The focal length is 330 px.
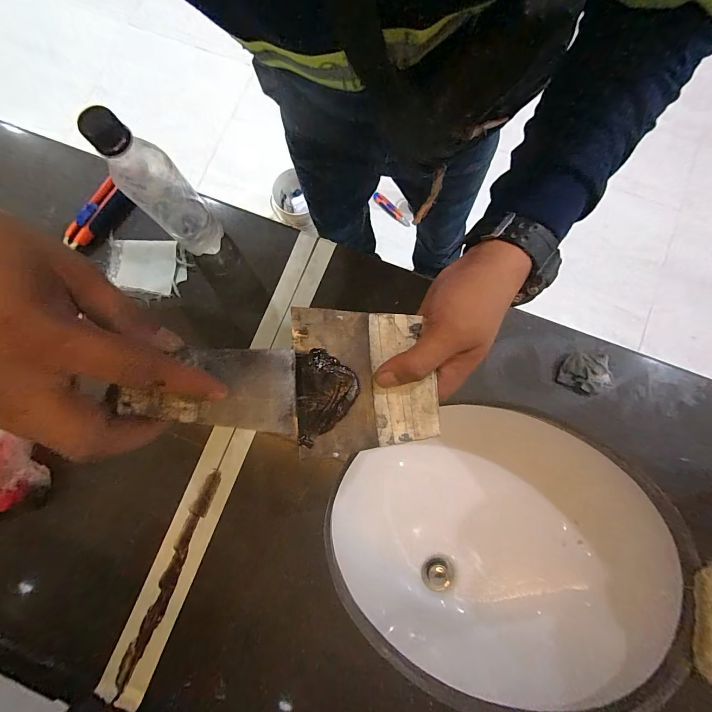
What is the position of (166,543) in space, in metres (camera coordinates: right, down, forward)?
(-0.222, 0.220, 0.389)

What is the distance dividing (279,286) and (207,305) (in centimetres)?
10.3

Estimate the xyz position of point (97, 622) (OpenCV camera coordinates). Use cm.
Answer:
(-29.3, 30.2, 37.5)

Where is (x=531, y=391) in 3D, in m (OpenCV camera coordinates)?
(0.224, 0.045, 0.423)

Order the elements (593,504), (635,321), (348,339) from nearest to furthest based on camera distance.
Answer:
(348,339) < (593,504) < (635,321)

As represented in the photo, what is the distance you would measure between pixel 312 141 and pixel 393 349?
18.74 inches

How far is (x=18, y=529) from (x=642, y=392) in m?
0.75

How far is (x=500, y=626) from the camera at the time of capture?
503 millimetres

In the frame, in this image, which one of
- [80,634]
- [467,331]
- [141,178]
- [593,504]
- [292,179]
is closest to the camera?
[467,331]

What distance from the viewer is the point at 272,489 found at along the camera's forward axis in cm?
40.3

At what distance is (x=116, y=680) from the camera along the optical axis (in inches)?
14.34

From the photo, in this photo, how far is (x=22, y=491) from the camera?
376 millimetres

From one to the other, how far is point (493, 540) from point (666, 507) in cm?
24.8

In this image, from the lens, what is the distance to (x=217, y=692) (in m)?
0.37

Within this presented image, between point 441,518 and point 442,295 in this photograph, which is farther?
point 441,518

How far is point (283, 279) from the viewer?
0.44 metres

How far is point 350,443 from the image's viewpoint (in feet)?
0.77

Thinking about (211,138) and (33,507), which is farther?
(211,138)

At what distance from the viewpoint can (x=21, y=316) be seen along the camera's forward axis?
0.14 meters

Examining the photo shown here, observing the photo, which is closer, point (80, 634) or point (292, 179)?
point (80, 634)

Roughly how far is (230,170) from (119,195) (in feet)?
3.81

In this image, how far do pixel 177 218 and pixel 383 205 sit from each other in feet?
3.51

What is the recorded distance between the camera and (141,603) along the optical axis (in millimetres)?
378
